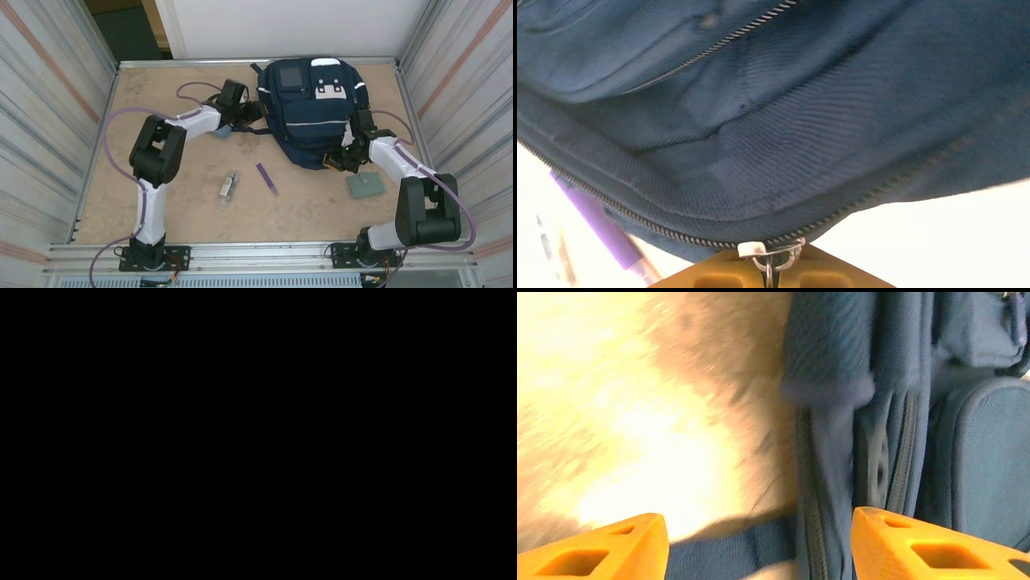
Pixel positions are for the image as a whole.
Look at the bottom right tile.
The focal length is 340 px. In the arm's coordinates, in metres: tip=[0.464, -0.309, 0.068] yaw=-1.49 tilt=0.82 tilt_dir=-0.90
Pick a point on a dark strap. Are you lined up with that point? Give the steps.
Dark strap: pixel (727, 560)
Where the gripper would land, going straight down: (681, 489)
Gap right in the image ≈ 0.021 m
Gap up in the image ≈ -0.034 m
Image right, in the arm's axes = (cos(yaw), sin(yaw)) = (cos(-1.49), sin(-1.49)) = (0.081, -0.997)
Image up, in the arm's axes = (-sin(yaw), cos(yaw)) = (0.997, 0.081)
Move = gap right × image right + gap up × image up = 0.021 × (0.081, -0.997) + (-0.034) × (0.997, 0.081) = (-0.032, -0.024) m
Goal = tip + move = (0.464, -0.309) + (-0.032, -0.024) = (0.432, -0.333) m
Length of the move = √((-0.032)² + (-0.024)²) = 0.040 m
Lined up (within 0.02 m)? 0.040 ≥ 0.02, so no
